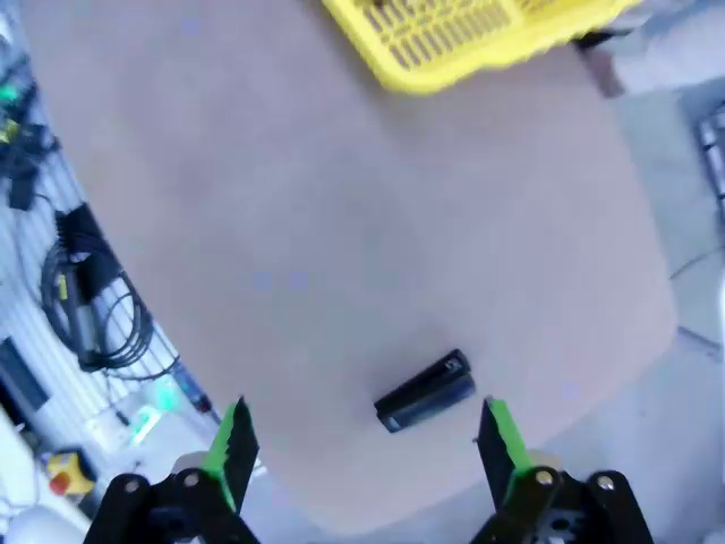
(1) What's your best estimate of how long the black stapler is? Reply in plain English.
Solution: It measures roughly 0.112 meters.
